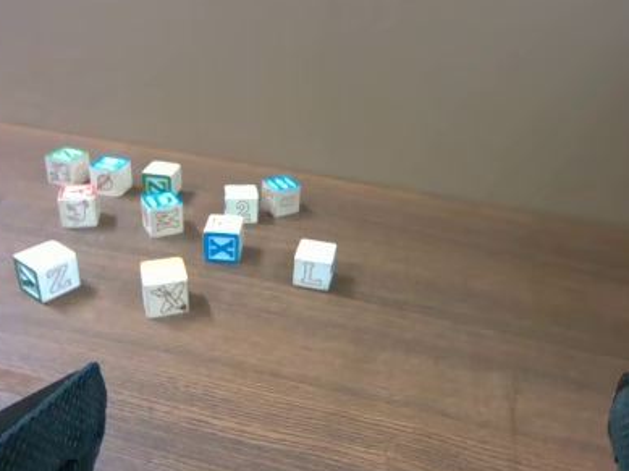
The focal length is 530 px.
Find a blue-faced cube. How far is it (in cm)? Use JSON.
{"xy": [222, 233], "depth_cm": 44.2}
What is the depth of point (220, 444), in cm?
29.0
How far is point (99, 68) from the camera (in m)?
0.633
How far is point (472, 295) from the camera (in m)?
0.452
